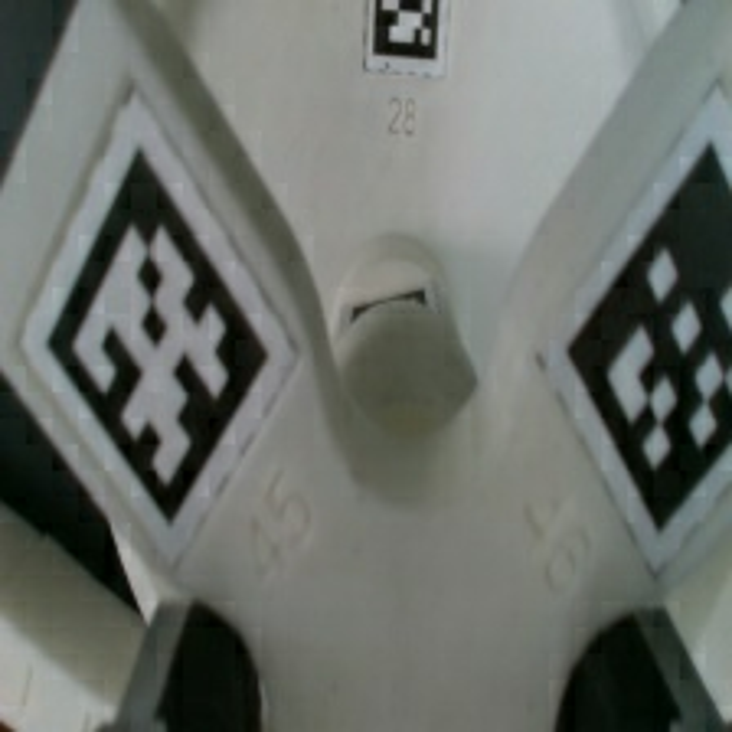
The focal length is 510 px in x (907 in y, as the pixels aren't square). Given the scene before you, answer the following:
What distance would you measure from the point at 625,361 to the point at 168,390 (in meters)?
0.055

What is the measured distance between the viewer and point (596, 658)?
0.069 metres

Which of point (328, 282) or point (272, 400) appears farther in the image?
point (328, 282)

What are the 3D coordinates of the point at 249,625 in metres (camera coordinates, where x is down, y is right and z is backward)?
(0.020, -0.016, -0.070)

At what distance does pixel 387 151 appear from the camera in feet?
0.554

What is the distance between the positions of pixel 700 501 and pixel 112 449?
73 millimetres

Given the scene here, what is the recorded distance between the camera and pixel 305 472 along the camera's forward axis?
65 mm

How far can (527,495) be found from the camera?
0.065 meters

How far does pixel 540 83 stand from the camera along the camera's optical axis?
0.165m

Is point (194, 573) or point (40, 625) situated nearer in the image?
point (194, 573)

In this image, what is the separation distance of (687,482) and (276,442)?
0.051 m

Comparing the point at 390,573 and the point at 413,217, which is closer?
the point at 390,573

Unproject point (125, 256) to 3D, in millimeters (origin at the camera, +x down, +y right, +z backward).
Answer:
(-7, -28, -59)

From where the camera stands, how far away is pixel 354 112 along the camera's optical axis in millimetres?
167

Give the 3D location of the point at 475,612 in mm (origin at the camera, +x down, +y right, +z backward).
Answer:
(19, 14, -69)

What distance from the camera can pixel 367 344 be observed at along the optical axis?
0.113 meters

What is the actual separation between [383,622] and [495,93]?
0.124m

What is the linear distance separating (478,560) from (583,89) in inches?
5.05

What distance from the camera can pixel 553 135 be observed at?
0.551 feet

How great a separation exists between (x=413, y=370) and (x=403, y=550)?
1.75 inches

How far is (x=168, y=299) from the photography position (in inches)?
2.37
